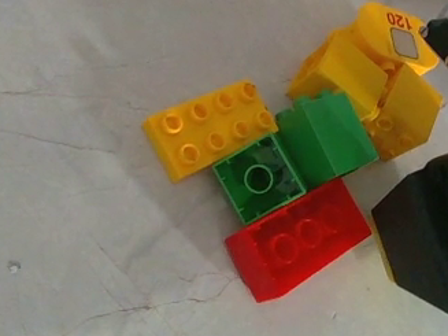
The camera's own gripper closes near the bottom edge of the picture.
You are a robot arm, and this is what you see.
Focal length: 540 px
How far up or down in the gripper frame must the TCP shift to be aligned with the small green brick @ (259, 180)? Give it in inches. 2.4 down
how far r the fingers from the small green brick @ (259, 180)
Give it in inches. 6.1
